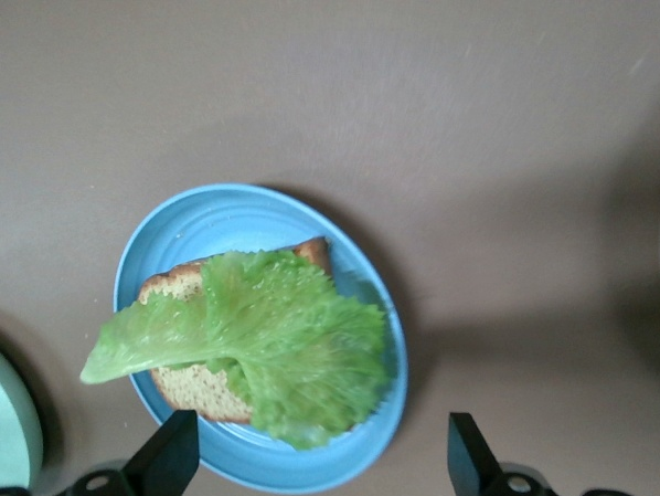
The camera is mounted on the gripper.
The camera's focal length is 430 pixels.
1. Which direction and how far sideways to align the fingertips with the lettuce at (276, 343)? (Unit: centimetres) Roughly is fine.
Around 3 cm to the left.
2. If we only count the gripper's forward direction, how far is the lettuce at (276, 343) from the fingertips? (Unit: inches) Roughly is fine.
2 in forward.
